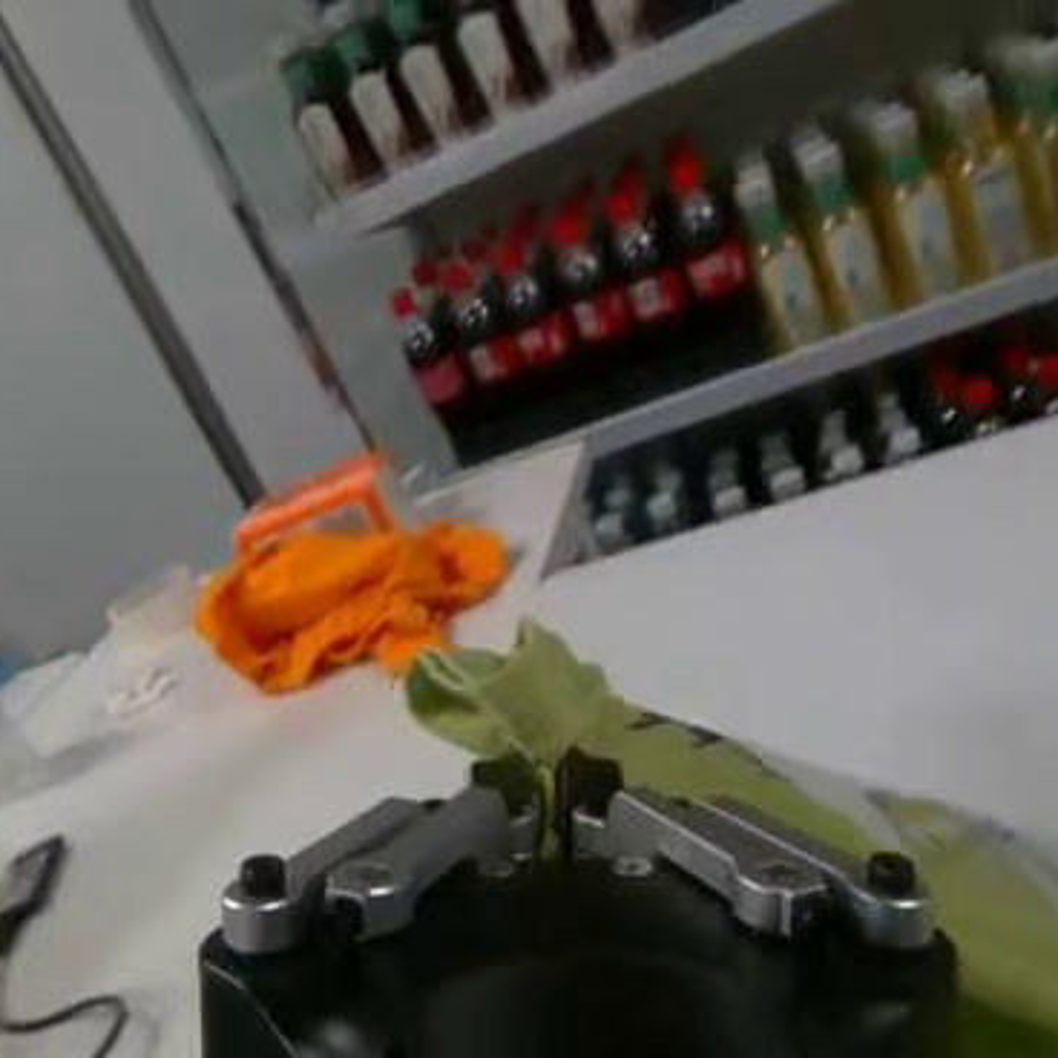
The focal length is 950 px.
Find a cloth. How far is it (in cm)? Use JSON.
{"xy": [329, 599], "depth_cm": 73.6}
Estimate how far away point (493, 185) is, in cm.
136.7
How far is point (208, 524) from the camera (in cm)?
206.3
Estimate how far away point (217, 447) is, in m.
1.987
